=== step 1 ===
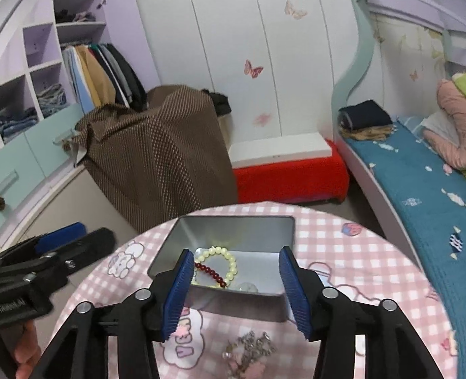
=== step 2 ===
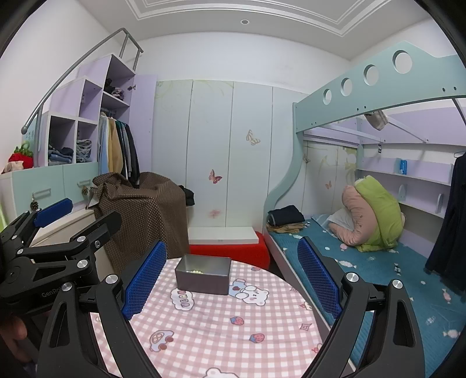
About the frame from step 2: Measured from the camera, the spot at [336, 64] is 62.8 inches away.
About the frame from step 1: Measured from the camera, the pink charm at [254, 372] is 5.6 inches away.
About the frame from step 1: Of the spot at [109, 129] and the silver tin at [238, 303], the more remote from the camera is the spot at [109, 129].
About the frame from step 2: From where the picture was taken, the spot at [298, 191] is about 71.0 inches away.
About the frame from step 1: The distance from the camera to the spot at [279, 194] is 50.2 inches.
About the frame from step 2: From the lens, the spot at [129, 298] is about 2.6 inches away.
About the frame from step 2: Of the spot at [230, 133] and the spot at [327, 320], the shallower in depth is the spot at [327, 320].
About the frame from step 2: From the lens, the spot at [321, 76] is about 63.8 inches away.
